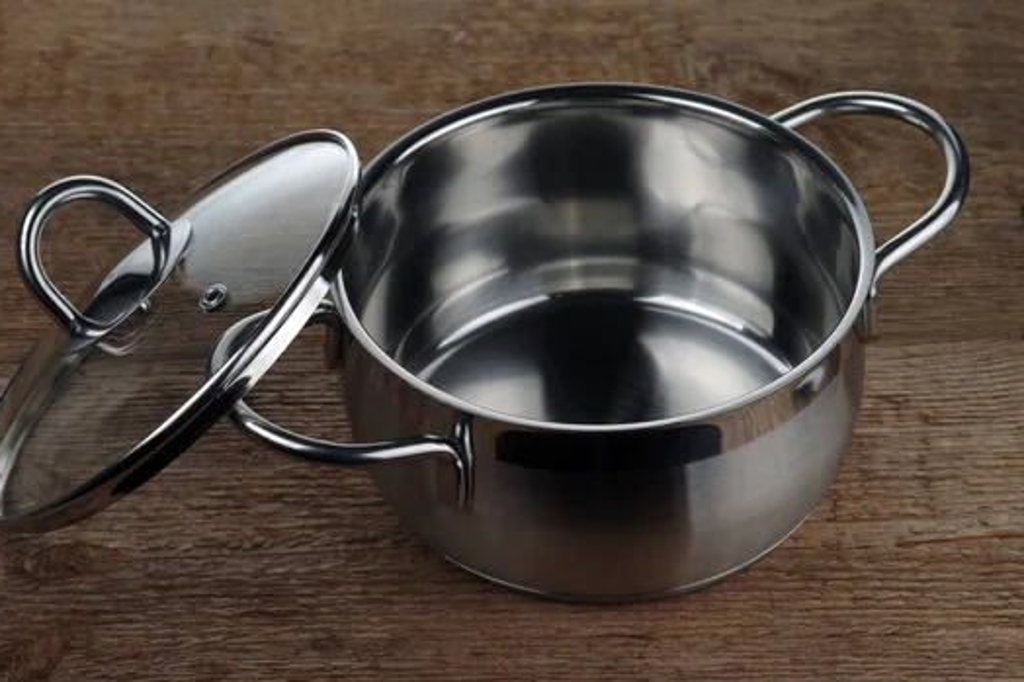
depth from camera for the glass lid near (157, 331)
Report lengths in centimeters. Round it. 99 centimeters
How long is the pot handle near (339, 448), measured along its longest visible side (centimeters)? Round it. 10 centimeters
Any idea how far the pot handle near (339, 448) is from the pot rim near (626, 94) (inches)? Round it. 9 inches
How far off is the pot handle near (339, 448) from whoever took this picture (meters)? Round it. 0.95 meters
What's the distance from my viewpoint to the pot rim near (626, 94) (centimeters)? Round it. 111 centimeters
